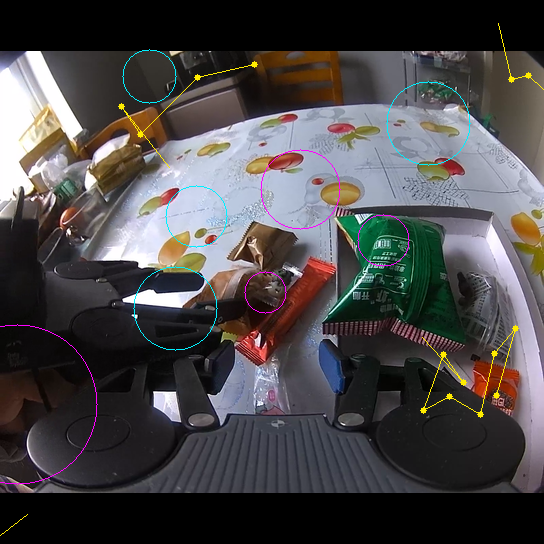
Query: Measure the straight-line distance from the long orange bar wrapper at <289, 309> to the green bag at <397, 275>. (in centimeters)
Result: 10.4 centimeters
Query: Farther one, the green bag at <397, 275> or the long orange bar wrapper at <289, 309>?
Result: The long orange bar wrapper
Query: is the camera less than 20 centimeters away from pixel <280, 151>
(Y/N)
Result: N
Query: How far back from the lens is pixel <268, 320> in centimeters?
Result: 22.5 centimeters
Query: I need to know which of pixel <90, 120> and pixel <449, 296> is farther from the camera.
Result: Pixel <90, 120>
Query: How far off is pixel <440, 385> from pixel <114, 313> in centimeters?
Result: 15.9 centimeters
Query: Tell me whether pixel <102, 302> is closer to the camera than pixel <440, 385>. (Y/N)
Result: N
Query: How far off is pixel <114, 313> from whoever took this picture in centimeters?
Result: 12.4 centimeters
